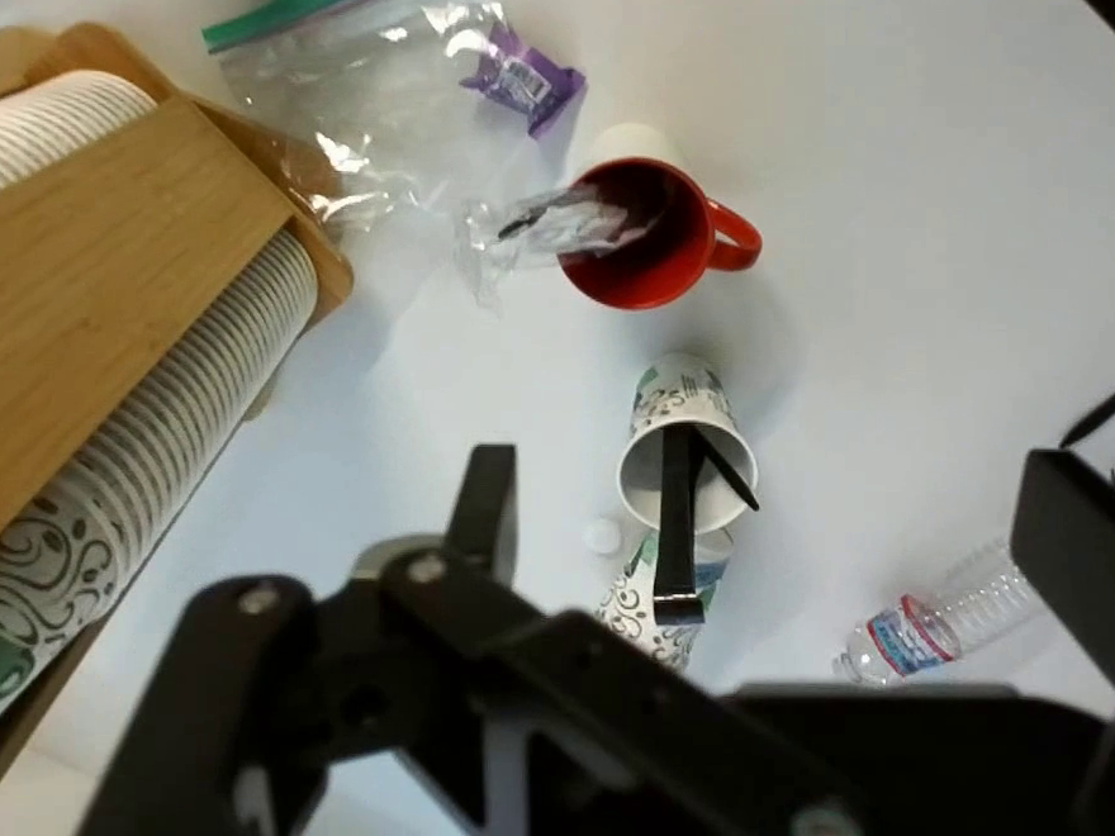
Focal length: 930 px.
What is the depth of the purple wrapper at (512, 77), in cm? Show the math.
Actual size ~ 5.8 cm
Opposite edges: (480, 57), (563, 109)
Size in pixels = sqrt((563 - 480)**2 + (109 - 57)**2) = 98 px
Depth = focal length * actual size / size in pixels = 930 * 5.8 / 98 = 55.0 cm
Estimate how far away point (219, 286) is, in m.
0.475
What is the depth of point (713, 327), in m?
0.653
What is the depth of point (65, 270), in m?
0.393
